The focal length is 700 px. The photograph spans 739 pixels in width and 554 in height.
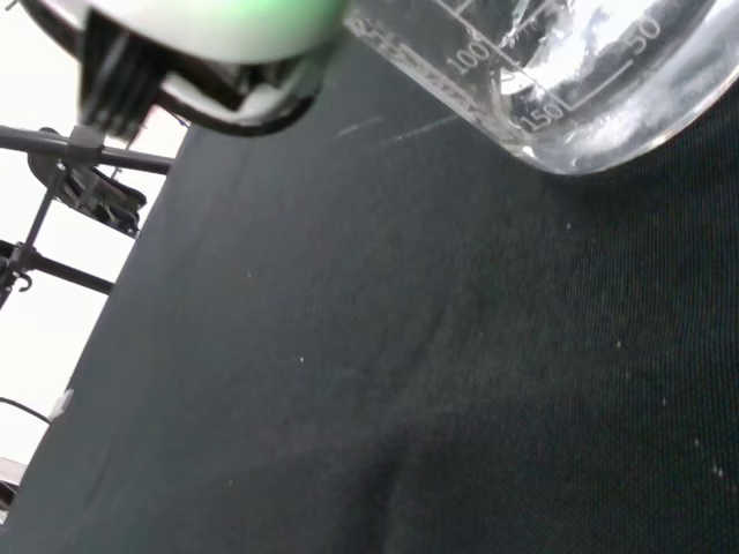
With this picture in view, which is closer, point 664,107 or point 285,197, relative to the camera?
point 664,107

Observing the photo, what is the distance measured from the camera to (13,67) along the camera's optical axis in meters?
2.664

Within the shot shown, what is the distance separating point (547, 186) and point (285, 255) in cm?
14.1

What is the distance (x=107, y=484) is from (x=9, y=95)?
282.0 centimetres

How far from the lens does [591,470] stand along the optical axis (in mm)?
106

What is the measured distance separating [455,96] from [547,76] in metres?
0.018

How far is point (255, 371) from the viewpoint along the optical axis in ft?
0.783

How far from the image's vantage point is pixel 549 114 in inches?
5.42

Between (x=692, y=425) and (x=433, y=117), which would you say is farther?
(x=433, y=117)

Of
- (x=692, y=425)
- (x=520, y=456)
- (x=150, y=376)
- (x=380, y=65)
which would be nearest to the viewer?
(x=692, y=425)

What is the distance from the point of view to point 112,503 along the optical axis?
303 millimetres

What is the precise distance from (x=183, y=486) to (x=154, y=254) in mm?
304

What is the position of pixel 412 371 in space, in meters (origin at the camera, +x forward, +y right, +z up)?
(0.159, 0.009, -0.021)

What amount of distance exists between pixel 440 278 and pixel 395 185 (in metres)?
0.056

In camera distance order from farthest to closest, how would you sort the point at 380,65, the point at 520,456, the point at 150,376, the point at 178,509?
the point at 150,376 → the point at 380,65 → the point at 178,509 → the point at 520,456

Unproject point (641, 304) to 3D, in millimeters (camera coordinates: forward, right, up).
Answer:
(113, 43, -4)

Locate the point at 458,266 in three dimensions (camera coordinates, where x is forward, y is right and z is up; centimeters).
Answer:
(16.4, 2.0, 0.3)

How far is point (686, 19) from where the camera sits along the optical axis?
0.122 m

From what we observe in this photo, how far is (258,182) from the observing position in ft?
1.183

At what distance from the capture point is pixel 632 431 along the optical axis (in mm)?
103

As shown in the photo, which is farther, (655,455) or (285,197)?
(285,197)

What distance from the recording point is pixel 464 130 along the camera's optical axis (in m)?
0.194

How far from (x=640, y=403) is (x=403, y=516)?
0.054 metres
